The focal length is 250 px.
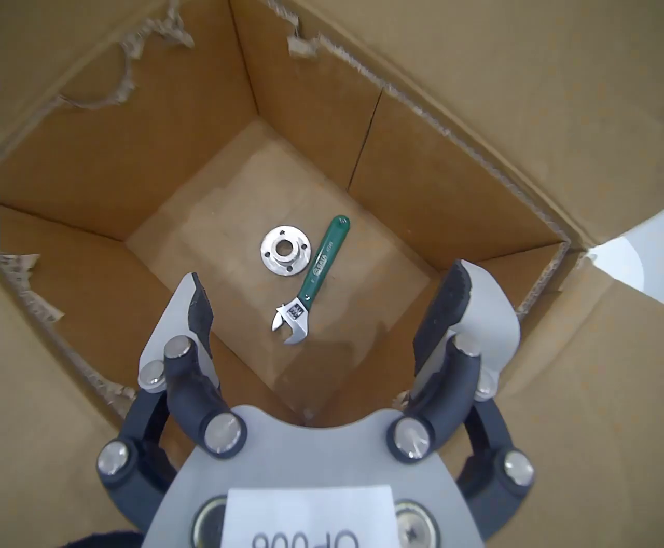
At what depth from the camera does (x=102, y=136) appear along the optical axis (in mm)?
186

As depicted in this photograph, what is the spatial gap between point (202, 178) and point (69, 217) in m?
0.13

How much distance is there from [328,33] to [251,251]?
20.9 cm

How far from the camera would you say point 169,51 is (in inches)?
7.02

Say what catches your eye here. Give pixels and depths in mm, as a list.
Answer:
- brown cardboard box (441, 181): 167 mm
- green-handled wrench (313, 278): 277 mm
- round metal flange (285, 250): 287 mm

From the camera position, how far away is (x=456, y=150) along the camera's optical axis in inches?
5.48

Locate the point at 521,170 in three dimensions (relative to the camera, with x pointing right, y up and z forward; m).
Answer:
(0.111, 0.054, 0.127)

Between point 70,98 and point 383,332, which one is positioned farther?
point 383,332

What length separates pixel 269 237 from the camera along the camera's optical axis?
28.3 centimetres

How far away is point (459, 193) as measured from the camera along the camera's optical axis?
6.50 inches

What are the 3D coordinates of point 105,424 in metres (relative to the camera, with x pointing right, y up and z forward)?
(-0.103, -0.075, 0.115)

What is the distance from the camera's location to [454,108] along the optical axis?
128mm

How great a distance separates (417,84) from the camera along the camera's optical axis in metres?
0.13

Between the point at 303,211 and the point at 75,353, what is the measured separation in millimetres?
229

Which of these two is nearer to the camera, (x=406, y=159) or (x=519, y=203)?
(x=519, y=203)

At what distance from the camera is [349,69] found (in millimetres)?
152

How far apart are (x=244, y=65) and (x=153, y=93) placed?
0.10 meters

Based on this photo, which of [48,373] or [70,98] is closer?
[48,373]
